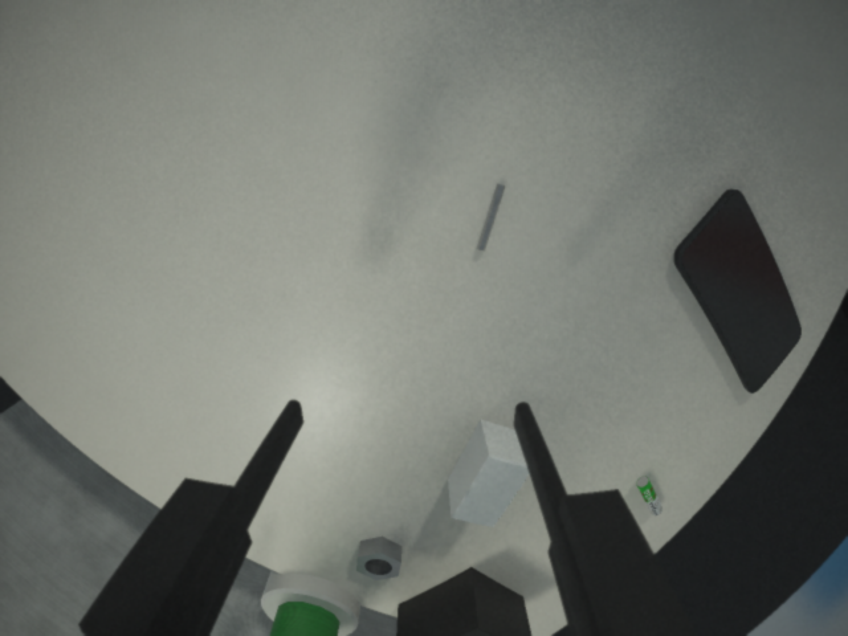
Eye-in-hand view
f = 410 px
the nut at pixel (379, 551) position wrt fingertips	Left by 2.6 cm, down by 15.2 cm, forward by 5.9 cm
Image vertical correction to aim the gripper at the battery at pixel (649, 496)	Down
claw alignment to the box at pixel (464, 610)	Right by 3.6 cm, down by 19.8 cm
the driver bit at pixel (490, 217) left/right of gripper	Right
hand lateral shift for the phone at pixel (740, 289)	Right by 21.0 cm
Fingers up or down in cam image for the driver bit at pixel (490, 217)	Up
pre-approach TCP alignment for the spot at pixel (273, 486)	Left by 10.2 cm, down by 10.7 cm
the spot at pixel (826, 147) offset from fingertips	Right by 31.4 cm, up by 15.5 cm, forward by 7.9 cm
